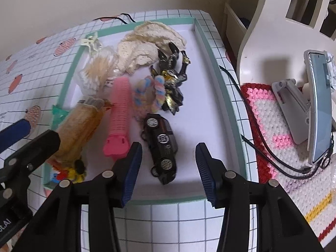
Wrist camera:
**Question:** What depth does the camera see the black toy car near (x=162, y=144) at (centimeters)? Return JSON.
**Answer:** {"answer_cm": 13.8}

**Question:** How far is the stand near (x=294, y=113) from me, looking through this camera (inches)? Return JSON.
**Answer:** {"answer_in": 7.2}

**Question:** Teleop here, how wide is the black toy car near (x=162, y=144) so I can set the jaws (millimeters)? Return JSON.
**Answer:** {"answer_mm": 28}

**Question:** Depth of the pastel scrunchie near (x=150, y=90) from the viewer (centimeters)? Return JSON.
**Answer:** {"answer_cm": 16.6}

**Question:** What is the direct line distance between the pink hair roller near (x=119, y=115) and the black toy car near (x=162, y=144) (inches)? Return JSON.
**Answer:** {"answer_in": 2.3}

